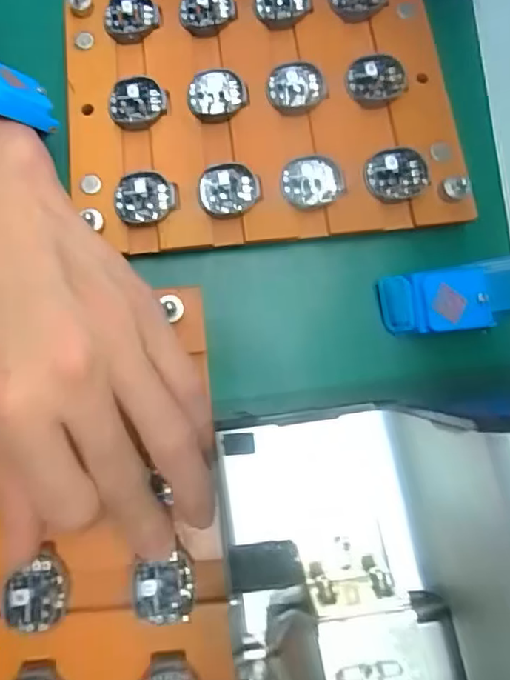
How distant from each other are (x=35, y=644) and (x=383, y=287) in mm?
202

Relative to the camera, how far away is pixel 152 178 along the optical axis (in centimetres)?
24.1

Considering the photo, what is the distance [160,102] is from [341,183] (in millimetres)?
96

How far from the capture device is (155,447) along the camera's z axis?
0.192 meters

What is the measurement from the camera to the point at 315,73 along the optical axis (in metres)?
0.252

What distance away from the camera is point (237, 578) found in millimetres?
183

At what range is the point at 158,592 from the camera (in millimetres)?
241

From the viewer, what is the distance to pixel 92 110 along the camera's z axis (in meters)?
0.245

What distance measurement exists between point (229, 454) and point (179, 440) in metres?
0.020

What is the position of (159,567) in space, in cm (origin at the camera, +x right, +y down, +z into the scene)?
(-4.0, 8.3, 24.2)

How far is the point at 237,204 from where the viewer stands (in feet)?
0.818

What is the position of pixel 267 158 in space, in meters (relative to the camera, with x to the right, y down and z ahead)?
(0.006, -0.088, 0.251)

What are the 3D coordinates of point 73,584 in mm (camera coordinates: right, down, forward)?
(-74, 90, 240)

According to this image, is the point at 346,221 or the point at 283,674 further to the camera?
the point at 346,221

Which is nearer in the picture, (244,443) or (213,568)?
(244,443)

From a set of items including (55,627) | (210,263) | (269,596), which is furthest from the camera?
(210,263)

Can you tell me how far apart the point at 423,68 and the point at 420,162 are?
0.053 meters

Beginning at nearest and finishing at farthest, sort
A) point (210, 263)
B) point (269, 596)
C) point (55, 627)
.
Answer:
point (269, 596) < point (55, 627) < point (210, 263)

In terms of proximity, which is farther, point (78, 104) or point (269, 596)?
point (78, 104)

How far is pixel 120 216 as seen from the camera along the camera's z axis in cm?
24.3

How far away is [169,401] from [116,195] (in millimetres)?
105

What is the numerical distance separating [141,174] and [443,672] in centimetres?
19.8

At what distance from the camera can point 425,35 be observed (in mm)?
263
